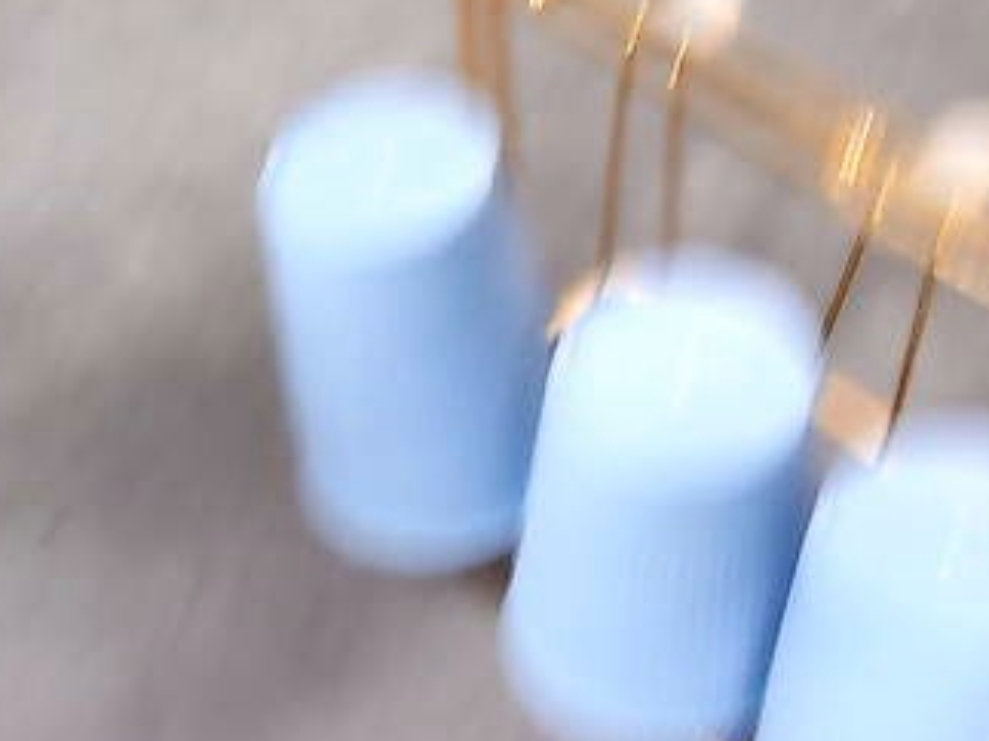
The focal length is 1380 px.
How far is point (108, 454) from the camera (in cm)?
46.0
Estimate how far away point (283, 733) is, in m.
0.404
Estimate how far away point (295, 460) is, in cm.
45.6
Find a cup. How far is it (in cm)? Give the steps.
Pixel: (405, 295)
Endpoints: (275, 343), (542, 302)
Size in the image = √((542 - 275)² + (343 - 302)²) = 270 px
Real size ≈ 6.6 cm
Depth = focal length · real size / size in the image = 1380 · 6.6 / 270 = 33.7 cm
